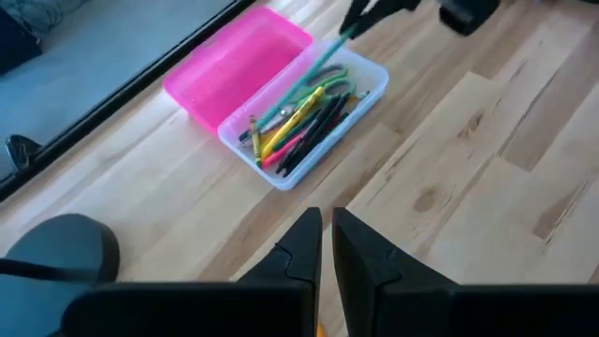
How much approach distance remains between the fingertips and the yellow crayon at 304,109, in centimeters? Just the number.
33.4
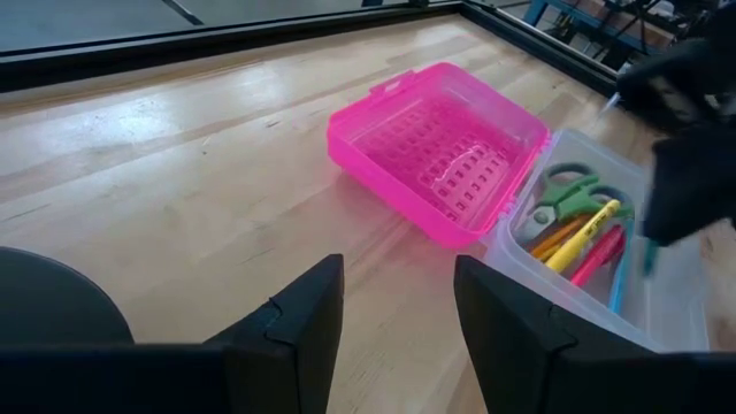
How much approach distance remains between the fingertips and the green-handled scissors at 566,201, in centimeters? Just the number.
19.8
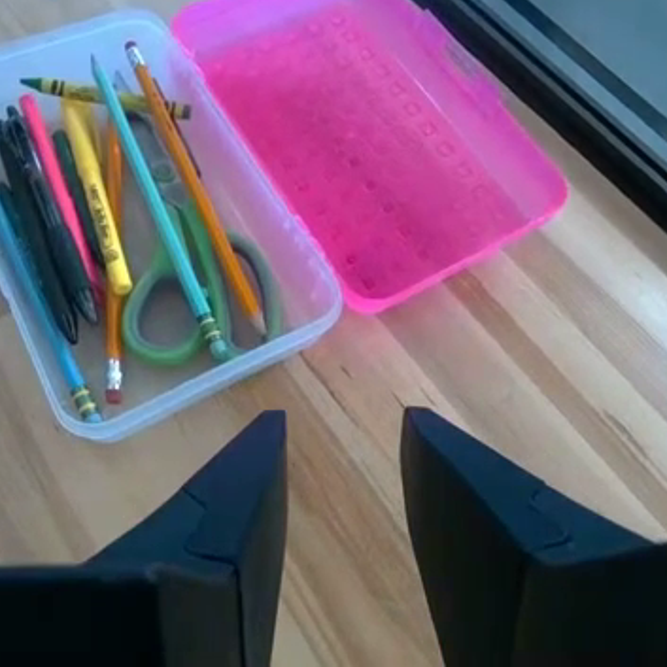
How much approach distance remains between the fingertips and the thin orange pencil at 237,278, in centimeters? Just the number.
19.3
